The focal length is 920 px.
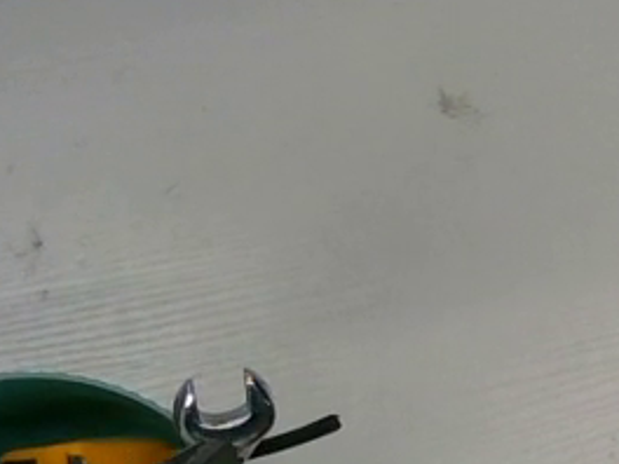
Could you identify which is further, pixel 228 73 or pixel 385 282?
pixel 228 73

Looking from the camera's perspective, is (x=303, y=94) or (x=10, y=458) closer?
(x=10, y=458)

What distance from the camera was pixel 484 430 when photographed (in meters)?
0.39

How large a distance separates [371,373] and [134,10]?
0.636 ft

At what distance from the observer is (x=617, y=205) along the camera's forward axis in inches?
16.60

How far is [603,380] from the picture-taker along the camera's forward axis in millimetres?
395

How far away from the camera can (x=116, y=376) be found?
1.284 ft

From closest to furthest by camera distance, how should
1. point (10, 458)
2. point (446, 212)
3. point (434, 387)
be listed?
point (10, 458) < point (434, 387) < point (446, 212)

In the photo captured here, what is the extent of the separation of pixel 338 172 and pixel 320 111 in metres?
0.03

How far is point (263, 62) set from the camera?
437 millimetres

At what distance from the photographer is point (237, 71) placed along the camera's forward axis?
43.5cm

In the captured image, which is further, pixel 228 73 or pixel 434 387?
pixel 228 73

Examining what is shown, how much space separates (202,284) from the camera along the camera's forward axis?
404 millimetres

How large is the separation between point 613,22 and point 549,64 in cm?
4.2

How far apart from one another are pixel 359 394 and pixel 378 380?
0.033 feet

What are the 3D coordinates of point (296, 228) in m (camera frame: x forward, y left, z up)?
(0.413, 0.004, 0.001)

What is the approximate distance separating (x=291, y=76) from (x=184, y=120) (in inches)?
2.06

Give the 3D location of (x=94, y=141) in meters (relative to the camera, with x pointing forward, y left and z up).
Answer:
(0.423, 0.090, 0.037)

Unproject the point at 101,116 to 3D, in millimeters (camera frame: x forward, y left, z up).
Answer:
(426, 87, 48)

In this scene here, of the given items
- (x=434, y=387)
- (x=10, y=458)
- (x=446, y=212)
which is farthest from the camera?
(x=446, y=212)

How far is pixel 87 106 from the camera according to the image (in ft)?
1.40

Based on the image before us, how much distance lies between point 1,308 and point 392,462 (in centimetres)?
17.2

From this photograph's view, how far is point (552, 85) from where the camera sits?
43.9 cm
